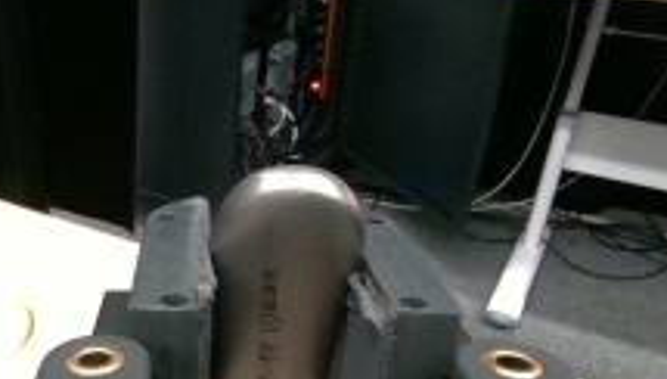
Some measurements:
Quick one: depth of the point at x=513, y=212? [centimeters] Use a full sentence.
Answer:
The point at x=513, y=212 lies at roughly 199.3 cm from the camera.
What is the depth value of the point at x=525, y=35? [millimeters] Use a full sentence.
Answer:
Looking through the camera, the point at x=525, y=35 is about 1840 mm away.
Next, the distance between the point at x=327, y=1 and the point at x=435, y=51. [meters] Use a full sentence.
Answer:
The distance from the point at x=327, y=1 to the point at x=435, y=51 is 0.400 m.
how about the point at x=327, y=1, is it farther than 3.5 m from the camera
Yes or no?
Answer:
No.
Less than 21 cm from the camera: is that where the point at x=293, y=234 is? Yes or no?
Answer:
Yes.
